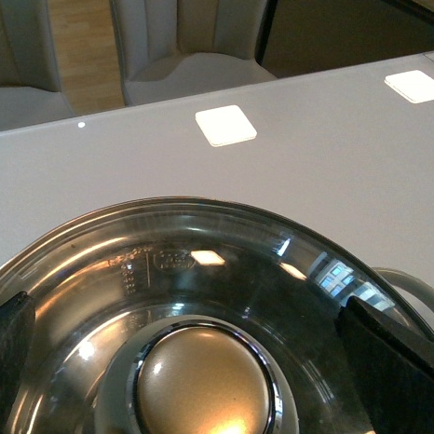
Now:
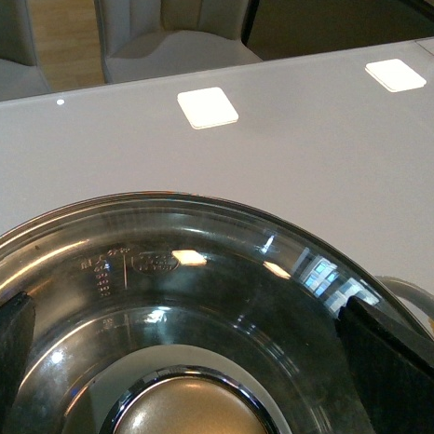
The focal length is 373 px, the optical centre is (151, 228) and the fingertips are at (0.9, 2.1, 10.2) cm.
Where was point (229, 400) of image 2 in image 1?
[238, 350]
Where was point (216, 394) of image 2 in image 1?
[227, 344]
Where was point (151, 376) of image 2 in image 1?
[167, 329]
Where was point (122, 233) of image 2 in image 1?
[144, 234]
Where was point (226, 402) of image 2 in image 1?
[236, 352]
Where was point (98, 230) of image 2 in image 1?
[120, 233]
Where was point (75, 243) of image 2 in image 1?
[99, 245]
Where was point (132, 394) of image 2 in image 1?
[152, 344]
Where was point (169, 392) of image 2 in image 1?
[184, 340]
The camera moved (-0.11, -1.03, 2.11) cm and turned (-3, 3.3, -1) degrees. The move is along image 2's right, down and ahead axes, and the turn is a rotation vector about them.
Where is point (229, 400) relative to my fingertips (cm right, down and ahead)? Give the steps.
In image 1: (238, 350)
Lens distortion: small
Corrected for the turn = (238, 350) rotated by (3, -3.3, 1) degrees = (213, 329)
Disparity in y = 329 - 400 = -71 px
Pixels from centre = 329 - 228 = 101 px
Depth = (focal length · move down - pixels from centre · move ahead) / disparity = (373 · (-1.03) - 101 · 2.11) / (-71) = (-384.19 - 213.11) / (-71) = -597.3 / (-71) = 8.4 cm
Right of the camera = (x - centre x) · depth / focal length = (229 - 151) · 8.4 / 373 = 1.8 cm
Down from the camera = (y - centre y) · depth / focal length = (400 - 228) · 8.4 / 373 = 3.9 cm
Offset = (right, down, depth) - fingertips = (1.8, 3.9, 8.4) - (0.9, 2.1, 10.2) = (0.9, 1.8, -1.8) cm
If I closed now, would that point be between the fingertips? yes
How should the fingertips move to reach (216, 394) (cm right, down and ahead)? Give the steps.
In image 1: (227, 344)
Lens distortion: small
Corrected for the turn = (227, 344) rotated by (3, -3.3, 1) degrees = (202, 323)
Disparity in y = 323 - 394 = -71 px
Pixels from centre = 323 - 228 = 95 px
Depth = (focal length · move down - pixels from centre · move ahead) / disparity = (373 · (-1.03) - 95 · 2.11) / (-71) = (-384.19 - 200.45) / (-71) = -584.64 / (-71) = 8.2 cm
Right of the camera = (x - centre x) · depth / focal length = (216 - 151) · 8.2 / 373 = 1.4 cm
Down from the camera = (y - centre y) · depth / focal length = (394 - 228) · 8.2 / 373 = 3.6 cm
Offset = (right, down, depth) - fingertips = (1.4, 3.6, 8.2) - (0.9, 2.1, 10.2) = (0.5, 1.5, -2.0) cm
If I closed now, would that point be between the fingertips? yes
